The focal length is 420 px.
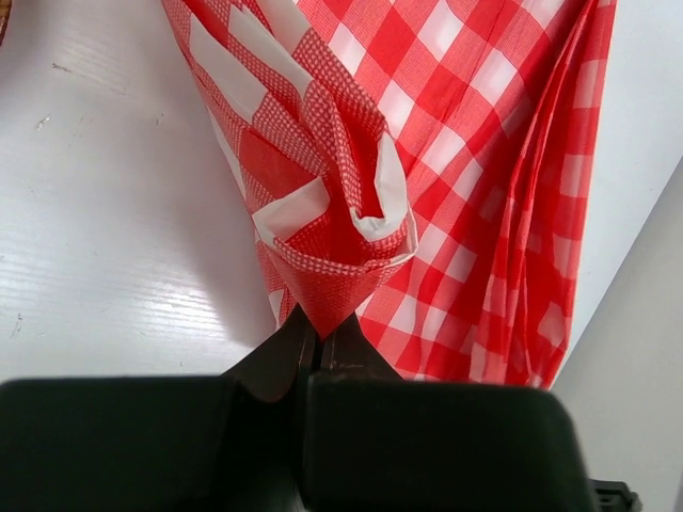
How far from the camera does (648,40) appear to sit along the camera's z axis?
46.8cm

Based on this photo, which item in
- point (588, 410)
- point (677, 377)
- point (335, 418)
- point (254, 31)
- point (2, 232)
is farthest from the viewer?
point (588, 410)

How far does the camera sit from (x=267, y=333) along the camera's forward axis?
0.313 m

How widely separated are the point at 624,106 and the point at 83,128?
1.851 ft

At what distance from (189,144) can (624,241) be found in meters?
0.712

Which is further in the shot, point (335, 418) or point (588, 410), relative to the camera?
point (588, 410)

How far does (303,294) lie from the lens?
111 mm

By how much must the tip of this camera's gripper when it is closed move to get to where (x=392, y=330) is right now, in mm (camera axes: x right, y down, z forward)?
(49, 44, 210)

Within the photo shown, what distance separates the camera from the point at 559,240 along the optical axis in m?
0.348

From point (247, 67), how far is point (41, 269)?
5.94 inches

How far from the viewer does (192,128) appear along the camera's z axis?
22.4 centimetres

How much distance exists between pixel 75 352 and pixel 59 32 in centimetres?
16.6

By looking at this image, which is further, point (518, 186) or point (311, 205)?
point (518, 186)

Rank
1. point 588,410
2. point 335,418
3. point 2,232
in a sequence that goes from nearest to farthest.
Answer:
1. point 335,418
2. point 2,232
3. point 588,410

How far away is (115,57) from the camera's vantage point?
192 mm

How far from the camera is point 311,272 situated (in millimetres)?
108

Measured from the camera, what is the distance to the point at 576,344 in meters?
0.792

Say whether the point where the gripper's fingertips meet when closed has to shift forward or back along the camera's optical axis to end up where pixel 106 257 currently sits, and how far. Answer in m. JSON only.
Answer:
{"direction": "forward", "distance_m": 0.078}

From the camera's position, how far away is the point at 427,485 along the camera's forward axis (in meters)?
0.029

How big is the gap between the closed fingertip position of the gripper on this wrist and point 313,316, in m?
0.033

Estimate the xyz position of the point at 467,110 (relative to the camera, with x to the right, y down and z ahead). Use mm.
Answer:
(93, -110, 306)

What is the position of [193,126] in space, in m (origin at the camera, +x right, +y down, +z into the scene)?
(-0.079, -0.072, 0.224)

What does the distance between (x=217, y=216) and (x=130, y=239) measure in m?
0.050

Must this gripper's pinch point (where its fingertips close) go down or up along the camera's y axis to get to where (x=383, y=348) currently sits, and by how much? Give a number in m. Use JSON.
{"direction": "down", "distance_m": 0.059}

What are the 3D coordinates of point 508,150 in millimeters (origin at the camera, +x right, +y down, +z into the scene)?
(138, -90, 344)

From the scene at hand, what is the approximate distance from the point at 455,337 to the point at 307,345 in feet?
1.041

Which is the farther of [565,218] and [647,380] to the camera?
[647,380]
